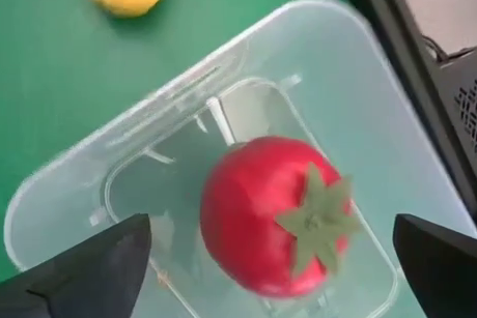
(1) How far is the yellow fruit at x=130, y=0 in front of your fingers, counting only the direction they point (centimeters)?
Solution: 6.8 cm
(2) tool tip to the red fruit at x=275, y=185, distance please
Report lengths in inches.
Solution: 0.8 in
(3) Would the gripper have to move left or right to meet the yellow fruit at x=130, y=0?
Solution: left
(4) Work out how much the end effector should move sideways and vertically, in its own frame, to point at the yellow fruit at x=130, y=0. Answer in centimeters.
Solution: left 5.9 cm, then up 7.5 cm
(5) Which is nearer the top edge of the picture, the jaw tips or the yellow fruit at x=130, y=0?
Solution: the yellow fruit at x=130, y=0
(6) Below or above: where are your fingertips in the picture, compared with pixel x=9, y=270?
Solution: above
